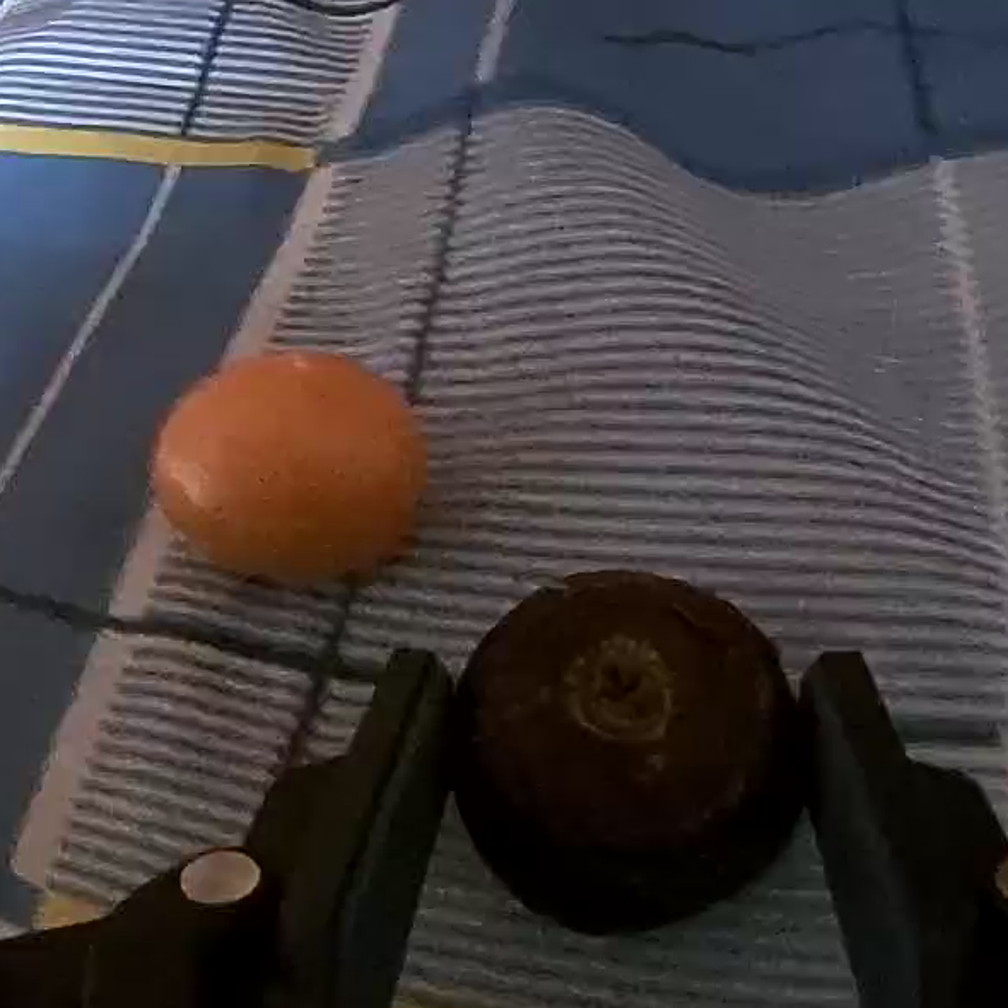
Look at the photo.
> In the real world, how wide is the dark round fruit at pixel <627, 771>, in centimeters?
3.8 cm
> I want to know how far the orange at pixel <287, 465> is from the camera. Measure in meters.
0.133 m
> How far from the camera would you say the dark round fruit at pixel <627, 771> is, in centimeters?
10.3 cm
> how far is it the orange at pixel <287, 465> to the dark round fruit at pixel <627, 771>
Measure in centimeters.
6.1 cm
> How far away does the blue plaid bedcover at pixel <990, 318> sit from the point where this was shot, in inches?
6.4 in
